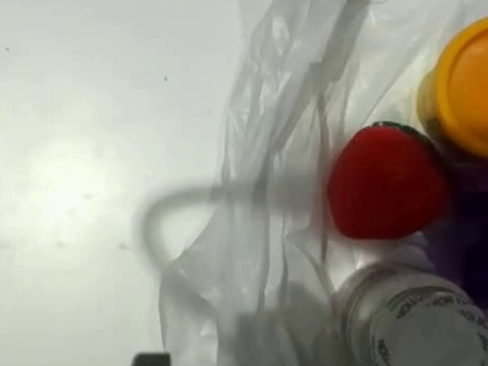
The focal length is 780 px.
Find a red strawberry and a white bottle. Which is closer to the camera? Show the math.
Red strawberry: pixel (387, 181), depth ≈ 29.7 cm
White bottle: pixel (416, 325), depth ≈ 25.7 cm
Depths: 25.7 < 29.7
Answer: white bottle
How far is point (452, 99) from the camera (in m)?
0.282
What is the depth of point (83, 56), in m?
0.327
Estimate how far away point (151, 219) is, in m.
0.336
